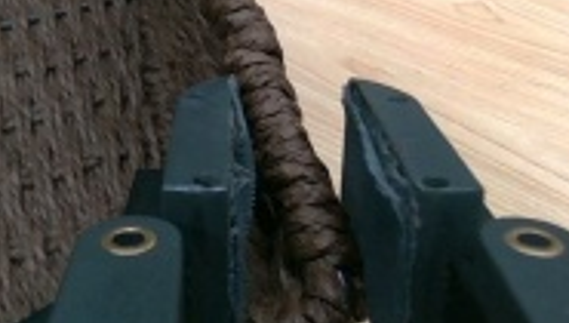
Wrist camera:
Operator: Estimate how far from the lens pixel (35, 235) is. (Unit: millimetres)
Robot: 205 millimetres from the camera.
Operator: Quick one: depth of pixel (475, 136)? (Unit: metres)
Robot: I'd say 0.257 metres.
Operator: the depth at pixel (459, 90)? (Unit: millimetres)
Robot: Depth: 269 millimetres.
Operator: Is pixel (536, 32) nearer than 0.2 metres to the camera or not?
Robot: Nope
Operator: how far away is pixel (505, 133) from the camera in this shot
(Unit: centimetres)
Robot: 26.0 centimetres from the camera.
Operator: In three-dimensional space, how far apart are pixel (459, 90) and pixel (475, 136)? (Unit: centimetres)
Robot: They're about 2.2 centimetres apart.
